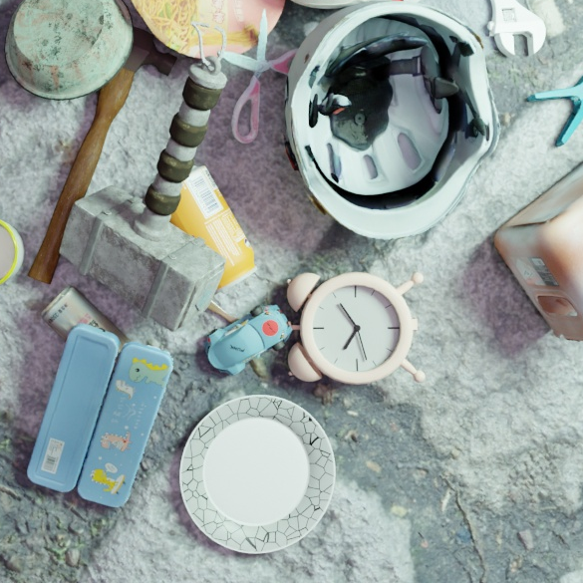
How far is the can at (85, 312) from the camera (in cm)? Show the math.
Edge pixels: (60, 291), (121, 348)
Real span across the view ≈ 9.7 cm
Span in pixels = √((121 − 60)² + (348 − 291)²) = 83 px
Focal length ≈ 910 px
Distance = focal length × real span ÷ span in pixels = 910 × 9.7 ÷ 83 = 106.3 cm
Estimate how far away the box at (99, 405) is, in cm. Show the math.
Edge pixels: (137, 342), (84, 500)
Real span across the view ≈ 19.1 cm
Span in pixels = √((137 − 84)² + (500 − 342)²) = 167 px
Distance = focal length × real span ÷ span in pixels = 910 × 19.1 ÷ 167 = 104.1 cm
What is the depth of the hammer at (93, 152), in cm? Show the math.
Edge pixels: (155, 45), (28, 275)
Real span across the view ≈ 31.3 cm
Span in pixels = √((155 − 28)² + (275 − 45)²) = 263 px
Distance = focal length × real span ÷ span in pixels = 910 × 31.3 ÷ 263 = 108.3 cm
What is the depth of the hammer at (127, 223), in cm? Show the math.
Edge pixels: (221, 63), (60, 253)
Real span across the view ≈ 26.5 cm
Span in pixels = √((221 − 60)² + (253 − 63)²) = 249 px
Distance = focal length × real span ÷ span in pixels = 910 × 26.5 ÷ 249 = 96.8 cm
